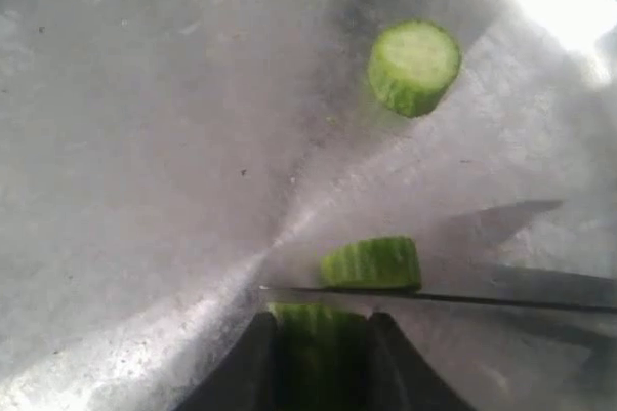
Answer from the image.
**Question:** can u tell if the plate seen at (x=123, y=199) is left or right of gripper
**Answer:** Going by the photo, left.

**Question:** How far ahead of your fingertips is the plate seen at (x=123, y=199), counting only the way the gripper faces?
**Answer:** That'd be 3.3 cm.

